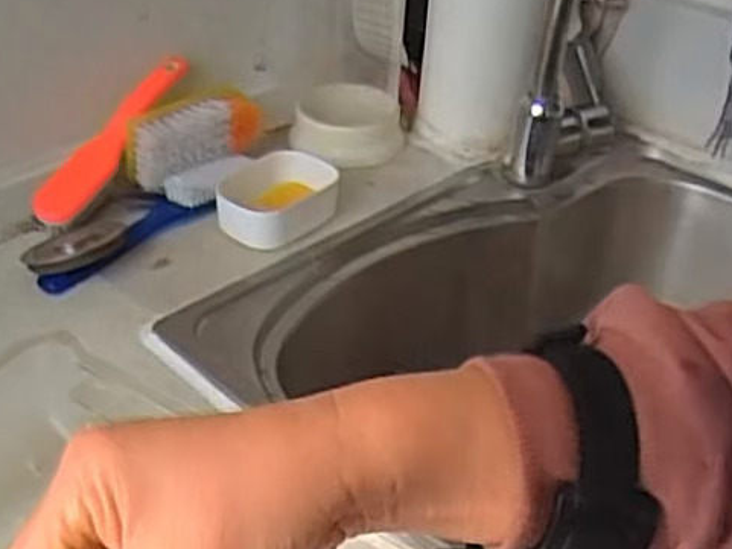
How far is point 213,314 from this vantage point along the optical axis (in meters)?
0.70

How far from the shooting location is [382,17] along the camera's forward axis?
91.9 centimetres

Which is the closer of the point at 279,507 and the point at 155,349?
the point at 279,507

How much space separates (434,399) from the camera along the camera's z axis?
321mm

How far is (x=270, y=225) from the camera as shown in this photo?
76.3 centimetres

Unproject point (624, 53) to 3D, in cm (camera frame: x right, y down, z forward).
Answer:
(24.9, -21.4, 94.6)

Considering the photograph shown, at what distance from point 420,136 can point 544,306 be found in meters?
0.20

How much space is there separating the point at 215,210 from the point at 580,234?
13.84 inches

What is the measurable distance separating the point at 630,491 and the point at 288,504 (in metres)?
0.12

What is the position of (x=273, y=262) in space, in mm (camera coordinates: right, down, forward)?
(-74, -10, 758)

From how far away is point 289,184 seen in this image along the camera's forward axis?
2.699 ft

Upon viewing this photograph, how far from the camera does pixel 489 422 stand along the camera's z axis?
320mm

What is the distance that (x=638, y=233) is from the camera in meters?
0.94

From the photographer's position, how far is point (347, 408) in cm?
30.9

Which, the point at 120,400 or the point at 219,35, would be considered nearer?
the point at 120,400

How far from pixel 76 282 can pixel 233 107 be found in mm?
213

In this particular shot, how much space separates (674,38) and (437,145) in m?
0.24

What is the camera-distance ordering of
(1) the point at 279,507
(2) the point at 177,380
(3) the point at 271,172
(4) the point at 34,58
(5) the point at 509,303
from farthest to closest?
(5) the point at 509,303, (3) the point at 271,172, (4) the point at 34,58, (2) the point at 177,380, (1) the point at 279,507

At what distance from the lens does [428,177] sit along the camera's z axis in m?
0.89

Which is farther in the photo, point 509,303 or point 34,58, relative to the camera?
point 509,303

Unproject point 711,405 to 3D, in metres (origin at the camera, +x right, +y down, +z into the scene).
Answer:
(0.109, 0.041, 0.322)

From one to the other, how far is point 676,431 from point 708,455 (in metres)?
0.01

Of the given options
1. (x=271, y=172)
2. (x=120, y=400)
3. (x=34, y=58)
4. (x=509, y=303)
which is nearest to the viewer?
(x=120, y=400)
